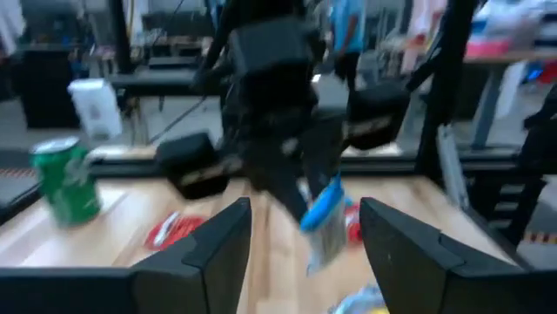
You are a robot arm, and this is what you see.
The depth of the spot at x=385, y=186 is 53.1 cm.
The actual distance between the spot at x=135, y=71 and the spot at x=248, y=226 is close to 100.9 cm.
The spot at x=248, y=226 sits 9.4 cm from the camera.
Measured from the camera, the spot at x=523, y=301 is 4.3 cm away.
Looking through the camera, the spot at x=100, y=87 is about 314.2 cm away.
